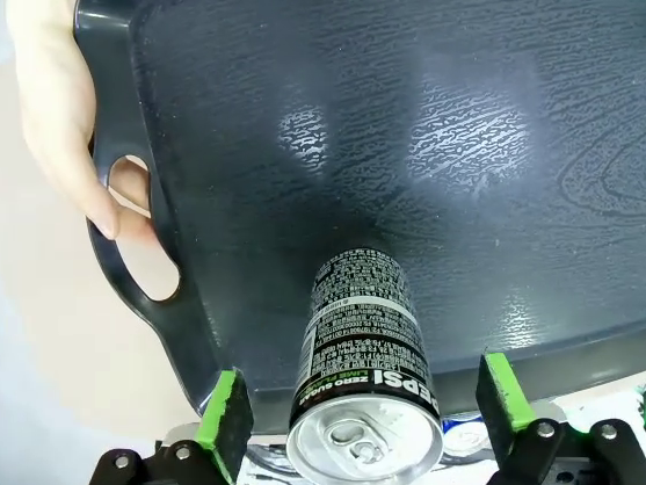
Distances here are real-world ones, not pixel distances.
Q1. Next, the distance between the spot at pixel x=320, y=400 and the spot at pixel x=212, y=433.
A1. approx. 0.032 m

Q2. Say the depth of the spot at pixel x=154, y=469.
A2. approx. 0.094 m

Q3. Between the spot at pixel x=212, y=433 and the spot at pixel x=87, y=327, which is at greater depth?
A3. the spot at pixel x=87, y=327

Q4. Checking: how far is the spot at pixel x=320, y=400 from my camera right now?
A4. approx. 0.114 m

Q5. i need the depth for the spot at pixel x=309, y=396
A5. approx. 0.119 m

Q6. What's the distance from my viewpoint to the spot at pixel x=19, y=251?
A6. approx. 0.472 m

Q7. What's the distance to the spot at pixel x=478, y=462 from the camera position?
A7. approx. 0.782 m

